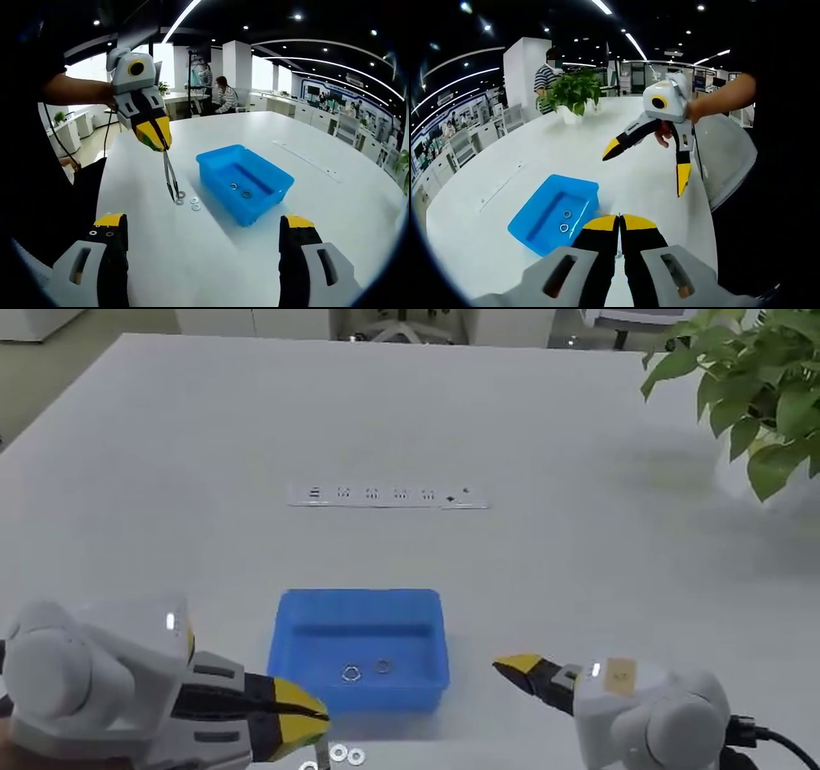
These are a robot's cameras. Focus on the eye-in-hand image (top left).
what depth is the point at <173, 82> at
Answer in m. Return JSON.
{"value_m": 3.754}
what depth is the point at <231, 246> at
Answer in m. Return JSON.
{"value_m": 0.159}
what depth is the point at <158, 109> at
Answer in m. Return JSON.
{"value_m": 0.187}
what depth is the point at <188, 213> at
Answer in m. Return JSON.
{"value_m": 0.215}
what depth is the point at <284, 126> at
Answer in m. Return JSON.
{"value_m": 0.670}
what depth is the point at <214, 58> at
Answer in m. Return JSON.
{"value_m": 3.693}
